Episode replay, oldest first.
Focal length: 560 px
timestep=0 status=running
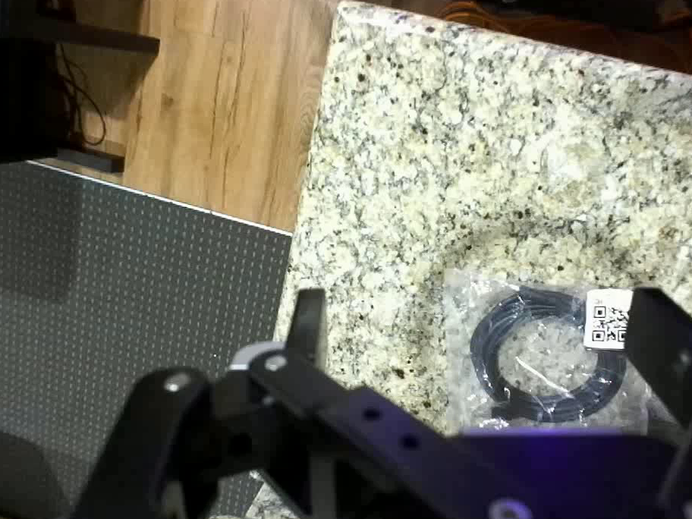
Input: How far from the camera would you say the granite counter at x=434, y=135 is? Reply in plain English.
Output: The granite counter at x=434, y=135 has a depth from the camera of 18.8 inches.
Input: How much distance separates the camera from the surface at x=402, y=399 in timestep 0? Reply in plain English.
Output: The depth of the surface at x=402, y=399 in timestep 0 is 21.8 inches.
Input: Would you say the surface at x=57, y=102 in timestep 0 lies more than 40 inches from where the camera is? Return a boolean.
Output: true
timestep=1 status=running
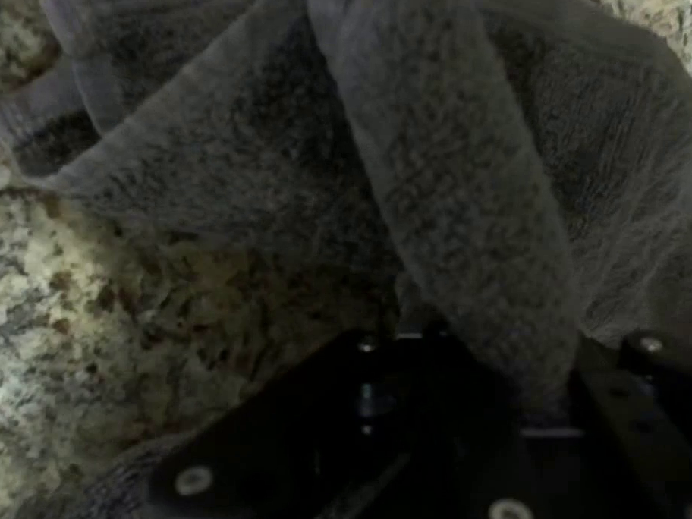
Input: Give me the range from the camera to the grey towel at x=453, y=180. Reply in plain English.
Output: The camera sees the grey towel at x=453, y=180 at a depth of 4.1 inches.
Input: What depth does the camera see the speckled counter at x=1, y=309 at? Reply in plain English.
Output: The photo places the speckled counter at x=1, y=309 at a depth of 7.9 inches.
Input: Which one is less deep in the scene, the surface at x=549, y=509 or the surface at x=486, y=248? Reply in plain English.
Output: Comparing the surface at x=549, y=509 with the surface at x=486, y=248, the nearer to the camera is the surface at x=549, y=509.
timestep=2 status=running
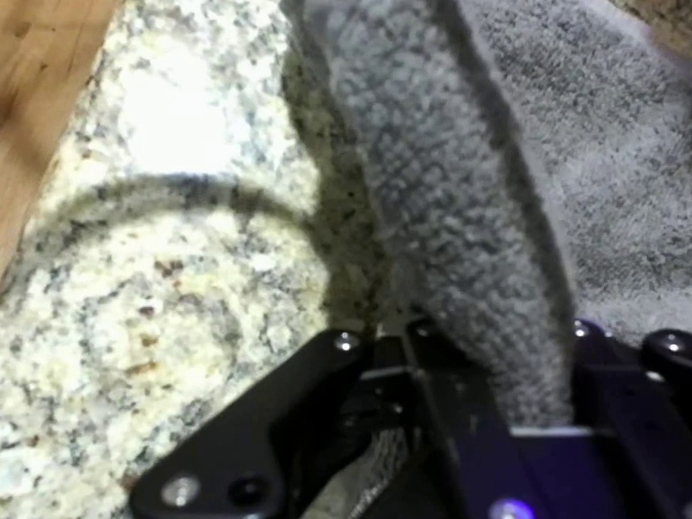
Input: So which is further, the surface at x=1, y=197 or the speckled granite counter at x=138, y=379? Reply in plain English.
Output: Out of the surface at x=1, y=197 and the speckled granite counter at x=138, y=379, the one further from the camera is the surface at x=1, y=197.
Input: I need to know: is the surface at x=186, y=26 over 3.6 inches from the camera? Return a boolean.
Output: true
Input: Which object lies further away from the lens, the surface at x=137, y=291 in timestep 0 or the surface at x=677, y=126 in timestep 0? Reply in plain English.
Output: From the camera's viewpoint, the farther of the surface at x=137, y=291 in timestep 0 and the surface at x=677, y=126 in timestep 0 is the surface at x=137, y=291 in timestep 0.
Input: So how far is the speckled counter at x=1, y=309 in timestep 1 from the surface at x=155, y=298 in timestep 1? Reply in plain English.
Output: The speckled counter at x=1, y=309 in timestep 1 and the surface at x=155, y=298 in timestep 1 sit about 2.0 inches from each other.
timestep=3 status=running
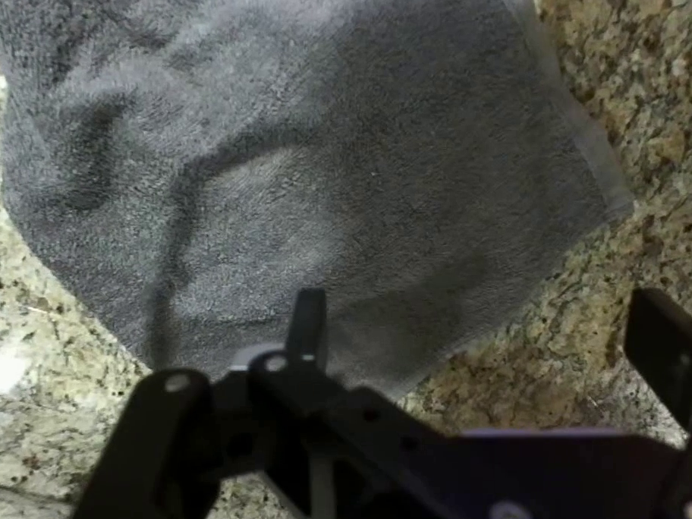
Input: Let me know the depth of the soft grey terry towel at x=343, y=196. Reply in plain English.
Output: Along the camera's viewing axis, the soft grey terry towel at x=343, y=196 is 12.4 inches out.
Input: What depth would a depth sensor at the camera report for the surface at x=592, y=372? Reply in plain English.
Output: The camera's distance to the surface at x=592, y=372 comes out to 16.3 inches.
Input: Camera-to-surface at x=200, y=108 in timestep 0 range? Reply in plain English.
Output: The distance between the lens and the surface at x=200, y=108 in timestep 0 is 55.8 inches.
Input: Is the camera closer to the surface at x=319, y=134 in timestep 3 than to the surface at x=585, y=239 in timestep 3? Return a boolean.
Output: true
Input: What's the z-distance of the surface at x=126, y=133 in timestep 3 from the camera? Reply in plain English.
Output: The estimated depth of the surface at x=126, y=133 in timestep 3 from the camera is 12.0 inches.
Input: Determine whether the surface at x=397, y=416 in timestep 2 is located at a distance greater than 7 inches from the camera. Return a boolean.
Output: false
